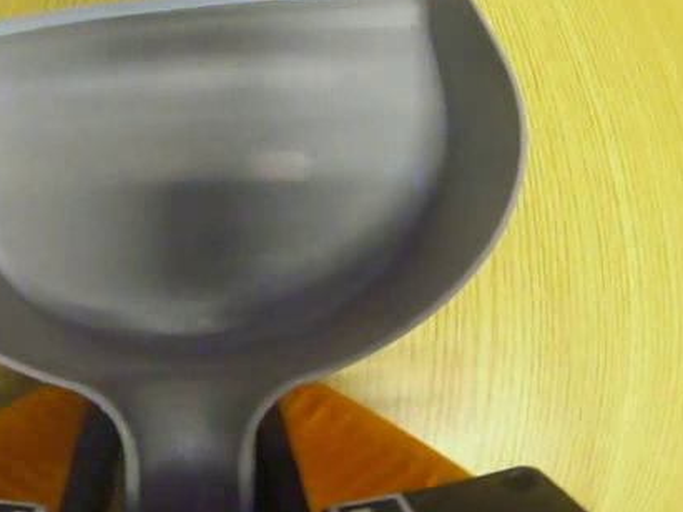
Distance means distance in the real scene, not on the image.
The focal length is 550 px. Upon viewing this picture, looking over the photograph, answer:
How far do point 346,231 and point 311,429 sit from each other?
0.221ft

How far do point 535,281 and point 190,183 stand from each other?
0.117 metres

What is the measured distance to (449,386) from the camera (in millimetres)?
158

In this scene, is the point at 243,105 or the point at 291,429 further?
the point at 243,105

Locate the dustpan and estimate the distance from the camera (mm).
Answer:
(196,178), 154 mm

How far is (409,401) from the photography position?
15.5 cm

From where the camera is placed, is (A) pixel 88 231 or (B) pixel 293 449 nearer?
(B) pixel 293 449

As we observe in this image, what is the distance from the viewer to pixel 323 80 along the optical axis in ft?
0.531

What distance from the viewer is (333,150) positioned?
16.1 cm

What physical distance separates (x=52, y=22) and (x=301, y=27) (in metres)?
0.083

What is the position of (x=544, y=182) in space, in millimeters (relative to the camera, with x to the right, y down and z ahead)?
(72, -25, 177)

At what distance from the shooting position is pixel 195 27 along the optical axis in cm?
14.7

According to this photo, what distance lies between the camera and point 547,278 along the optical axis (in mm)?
170

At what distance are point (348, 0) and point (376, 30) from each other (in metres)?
0.015

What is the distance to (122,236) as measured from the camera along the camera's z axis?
14.8cm

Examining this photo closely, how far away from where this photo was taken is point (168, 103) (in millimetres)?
153

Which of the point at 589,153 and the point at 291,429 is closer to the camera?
the point at 291,429

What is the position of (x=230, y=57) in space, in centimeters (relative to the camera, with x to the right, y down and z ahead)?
(-3.4, -7.1, 15.5)
